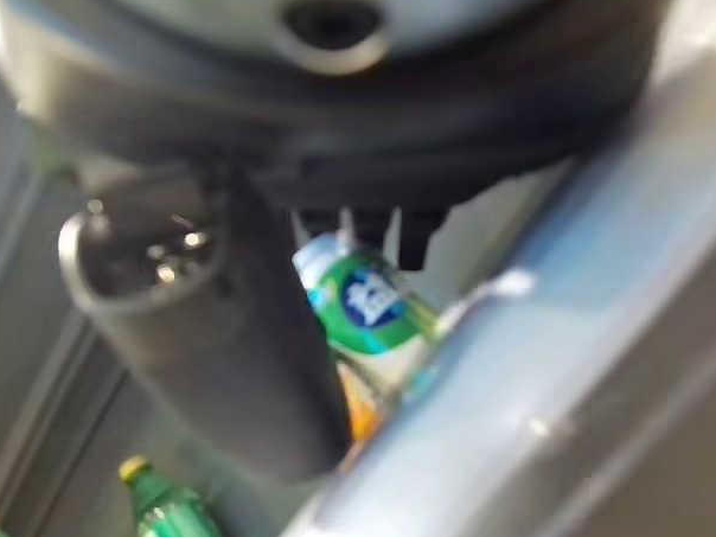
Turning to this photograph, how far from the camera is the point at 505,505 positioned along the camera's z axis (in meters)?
0.064

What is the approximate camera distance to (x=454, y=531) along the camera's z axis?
0.207 ft

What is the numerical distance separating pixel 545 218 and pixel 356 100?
2.06 inches

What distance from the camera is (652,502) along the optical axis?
0.340ft

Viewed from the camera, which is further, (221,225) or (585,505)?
(585,505)

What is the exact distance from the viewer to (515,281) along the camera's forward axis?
0.245 feet

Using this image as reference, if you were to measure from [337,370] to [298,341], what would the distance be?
26 millimetres

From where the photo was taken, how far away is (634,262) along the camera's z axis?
0.198ft

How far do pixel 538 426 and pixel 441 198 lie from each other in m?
0.044

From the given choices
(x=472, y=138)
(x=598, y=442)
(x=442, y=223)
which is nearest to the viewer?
(x=472, y=138)

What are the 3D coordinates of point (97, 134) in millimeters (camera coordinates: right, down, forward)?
(-35, -18, 49)

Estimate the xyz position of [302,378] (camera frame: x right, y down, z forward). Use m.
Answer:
(-0.011, 0.021, 0.068)

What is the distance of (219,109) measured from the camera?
0.149ft

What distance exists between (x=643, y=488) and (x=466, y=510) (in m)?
0.077

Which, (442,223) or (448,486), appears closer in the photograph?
(448,486)

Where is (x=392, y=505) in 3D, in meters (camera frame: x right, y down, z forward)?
(0.007, 0.048, 0.070)

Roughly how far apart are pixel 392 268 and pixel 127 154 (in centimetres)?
11.1

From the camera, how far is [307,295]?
0.071 meters

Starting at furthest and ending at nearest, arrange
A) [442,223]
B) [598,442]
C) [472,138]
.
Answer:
[442,223] > [598,442] > [472,138]

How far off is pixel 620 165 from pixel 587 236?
0.014 meters

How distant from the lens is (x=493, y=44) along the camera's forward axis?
4.3 cm

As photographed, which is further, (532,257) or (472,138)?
(532,257)

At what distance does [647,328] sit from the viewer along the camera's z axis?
60 mm
